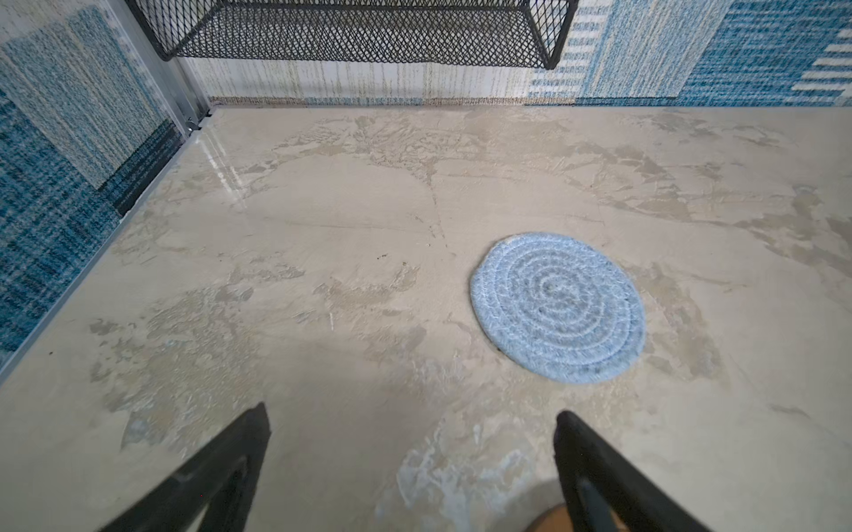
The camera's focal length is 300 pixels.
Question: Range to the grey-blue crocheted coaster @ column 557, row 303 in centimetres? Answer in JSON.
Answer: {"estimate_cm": 19.2}

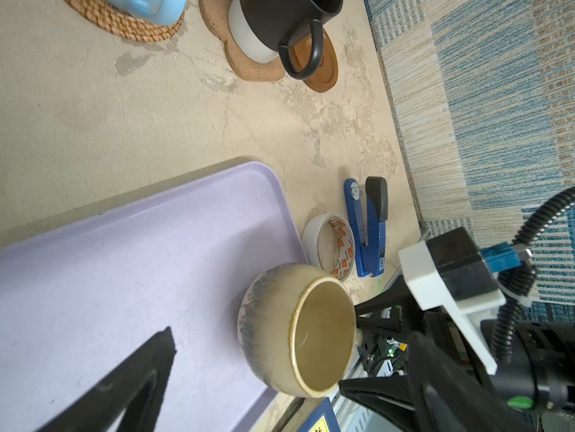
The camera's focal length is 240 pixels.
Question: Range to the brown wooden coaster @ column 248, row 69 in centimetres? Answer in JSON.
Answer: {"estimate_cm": 28.7}

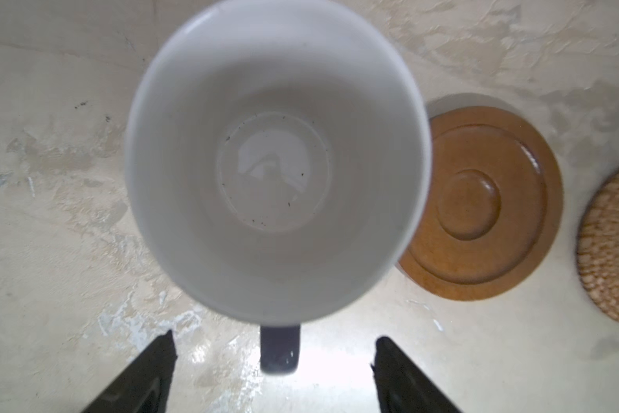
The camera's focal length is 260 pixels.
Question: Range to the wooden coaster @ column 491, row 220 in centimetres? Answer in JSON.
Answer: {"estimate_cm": 16.2}

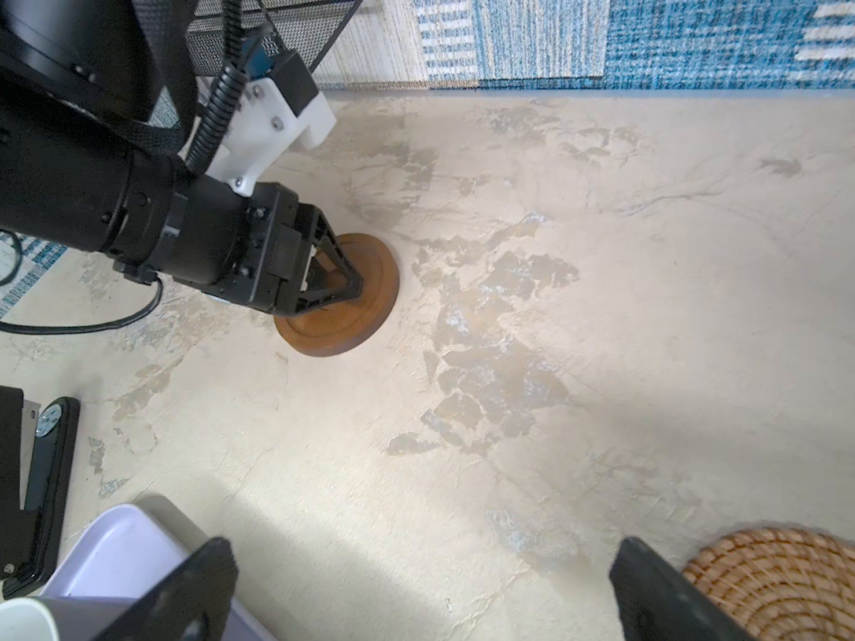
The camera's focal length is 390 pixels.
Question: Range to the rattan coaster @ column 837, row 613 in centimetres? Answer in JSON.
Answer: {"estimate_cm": 15.7}

